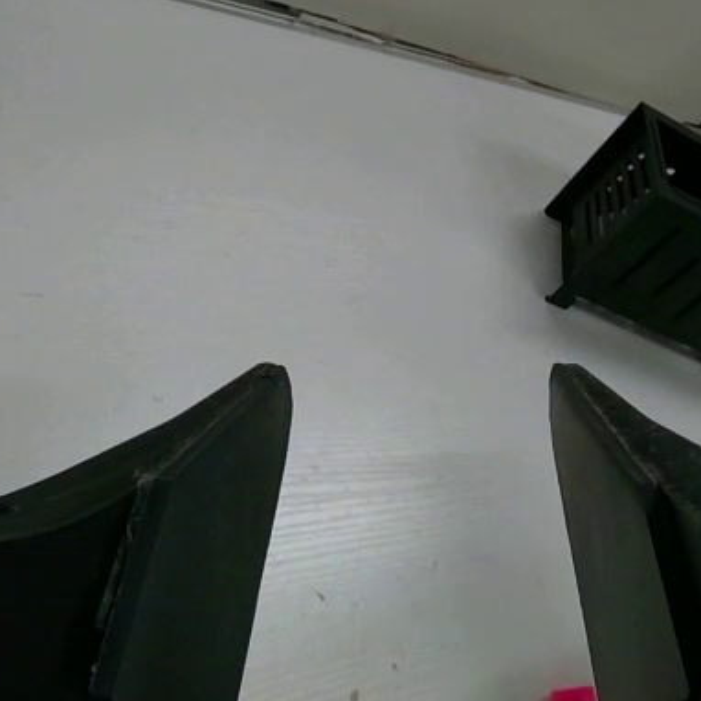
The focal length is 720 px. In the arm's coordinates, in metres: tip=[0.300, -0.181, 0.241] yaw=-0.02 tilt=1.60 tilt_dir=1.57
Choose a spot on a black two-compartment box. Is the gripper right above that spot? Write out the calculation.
Black two-compartment box: pixel (687, 243)
Spot straight below the gripper: (180, 650)
Offset right in the picture ≈ 0.258 m
Offset up in the picture ≈ 0.267 m
Picture right, in the arm's axes = (cos(yaw), sin(yaw)) = (cos(-0.02), sin(-0.02)) = (1.000, -0.020)
Picture up, in the arm's axes = (-sin(yaw), cos(yaw)) = (0.020, 1.000)
Move = offset right × picture right + offset up × picture up = 0.258 × (1.000, -0.020) + 0.267 × (0.020, 1.000) = (0.263, 0.262) m
Target = tip + move = (0.300, -0.181) + (0.263, 0.262) = (0.563, 0.081) m
Distance to move = √(0.263² + 0.262²) = 0.371 m
Lined up (within 0.02 m)? 0.371 ≥ 0.02, so no
